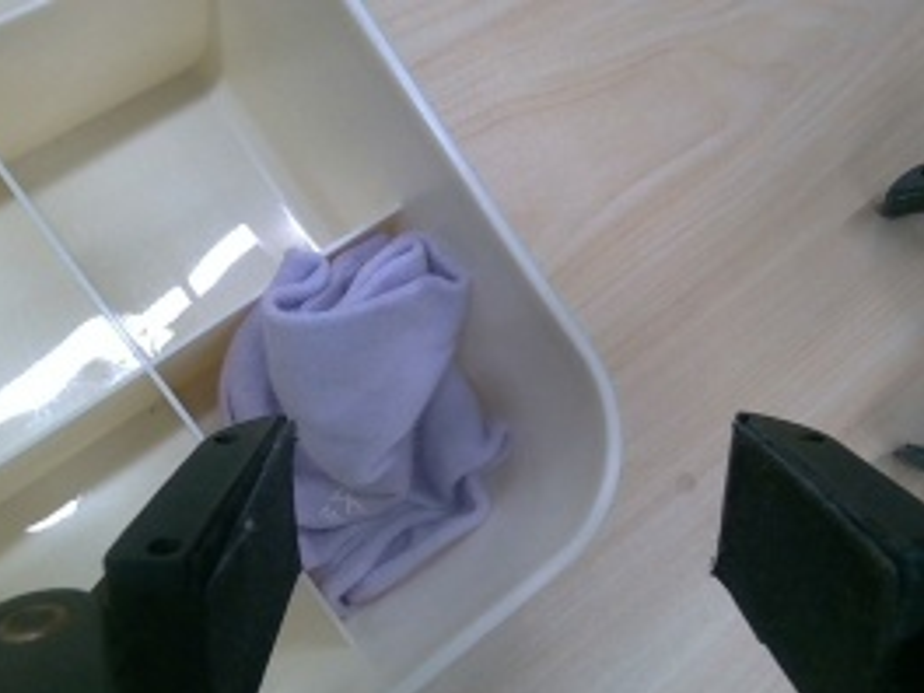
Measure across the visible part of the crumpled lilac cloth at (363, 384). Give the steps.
Physical size ~ 6.6 cm
Edge pixels: (292, 250), (449, 543)
Size in pixels = sqrt((449 - 292)**2 + (543 - 250)**2) = 332 px
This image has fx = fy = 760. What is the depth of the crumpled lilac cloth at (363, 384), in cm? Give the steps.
Depth = focal length * physical size / size in pixels = 760 * 6.6 / 332 = 15.1 cm
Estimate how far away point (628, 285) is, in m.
0.219
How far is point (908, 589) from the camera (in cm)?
6.7
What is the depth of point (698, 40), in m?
0.230
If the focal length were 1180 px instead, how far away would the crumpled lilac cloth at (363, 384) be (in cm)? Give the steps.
Depth = focal length * physical size / size in pixels = 1180 * 6.6 / 332 = 23.5 cm
